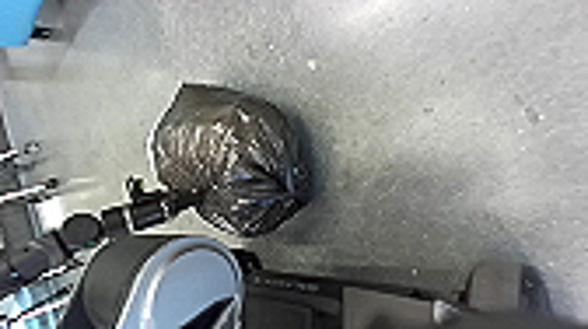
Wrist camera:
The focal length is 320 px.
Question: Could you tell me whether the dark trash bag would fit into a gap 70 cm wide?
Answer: Yes

